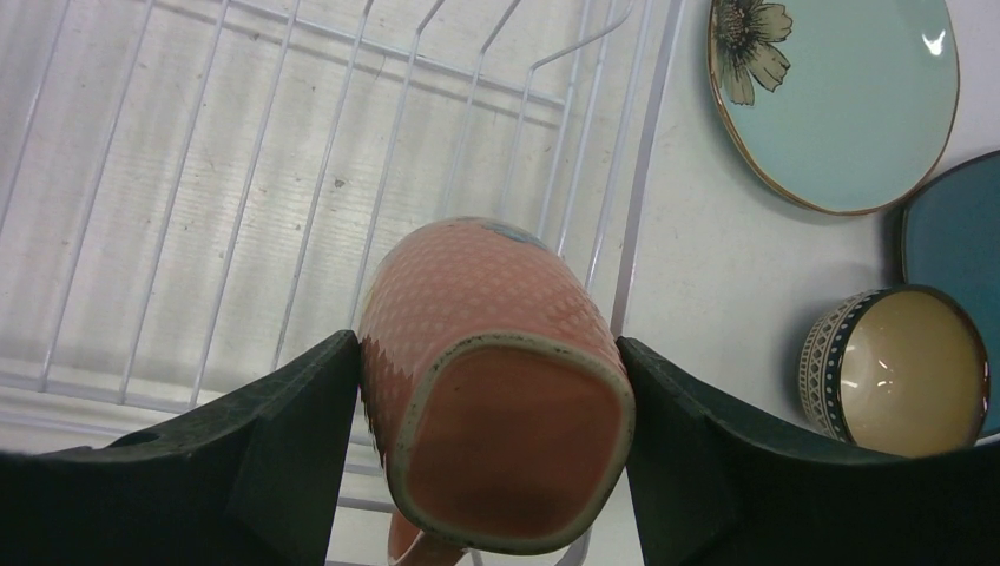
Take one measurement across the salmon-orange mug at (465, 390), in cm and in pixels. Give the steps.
True span ≈ 5.9 cm
Edges: (366, 407), (622, 365)
Span in pixels = √((622 − 366)² + (407 − 365)²) = 259 px
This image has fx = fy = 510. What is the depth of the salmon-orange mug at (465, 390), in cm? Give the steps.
Depth = focal length × true span / span in pixels = 510 × 5.9 / 259 = 11.6 cm
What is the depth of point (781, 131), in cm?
33.1
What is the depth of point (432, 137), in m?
0.285
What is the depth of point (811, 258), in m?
0.343
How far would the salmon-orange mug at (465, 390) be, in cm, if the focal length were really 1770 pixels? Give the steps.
Depth = focal length × true span / span in pixels = 1770 × 5.9 / 259 = 40.3 cm
